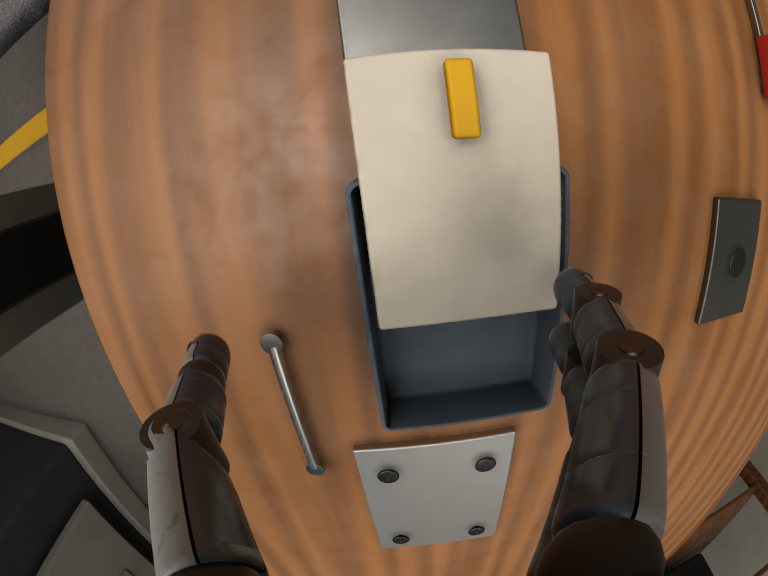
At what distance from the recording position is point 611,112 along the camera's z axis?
0.16 metres

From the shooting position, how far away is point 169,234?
0.19m

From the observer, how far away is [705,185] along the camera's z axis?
0.573 ft

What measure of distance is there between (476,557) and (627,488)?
45.4 cm

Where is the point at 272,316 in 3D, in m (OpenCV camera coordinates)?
(-0.072, 0.018, 0.214)

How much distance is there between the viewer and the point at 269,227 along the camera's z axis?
0.632 feet

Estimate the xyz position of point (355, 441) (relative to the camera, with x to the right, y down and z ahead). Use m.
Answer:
(-0.022, 0.121, 0.253)

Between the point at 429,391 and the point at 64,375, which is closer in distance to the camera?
the point at 429,391

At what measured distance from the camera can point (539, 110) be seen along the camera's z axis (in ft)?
0.43

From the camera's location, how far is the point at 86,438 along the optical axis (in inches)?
55.47

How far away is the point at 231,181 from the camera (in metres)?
0.18

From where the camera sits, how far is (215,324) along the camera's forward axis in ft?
0.71

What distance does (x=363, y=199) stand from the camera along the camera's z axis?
14.8 cm

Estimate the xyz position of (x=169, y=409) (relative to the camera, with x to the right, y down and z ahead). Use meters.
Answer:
(-0.060, 0.034, 0.079)

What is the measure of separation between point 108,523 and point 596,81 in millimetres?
2722

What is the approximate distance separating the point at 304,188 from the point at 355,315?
3.25 inches

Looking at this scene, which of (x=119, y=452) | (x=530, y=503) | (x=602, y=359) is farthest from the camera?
(x=119, y=452)

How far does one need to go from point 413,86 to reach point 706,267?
0.882 ft

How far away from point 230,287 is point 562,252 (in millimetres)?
197

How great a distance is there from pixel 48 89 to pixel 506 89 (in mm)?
326

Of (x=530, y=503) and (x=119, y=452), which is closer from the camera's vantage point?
(x=530, y=503)

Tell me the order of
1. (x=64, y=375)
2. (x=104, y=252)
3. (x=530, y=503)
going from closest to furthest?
(x=104, y=252), (x=530, y=503), (x=64, y=375)

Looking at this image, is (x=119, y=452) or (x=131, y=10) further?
(x=119, y=452)
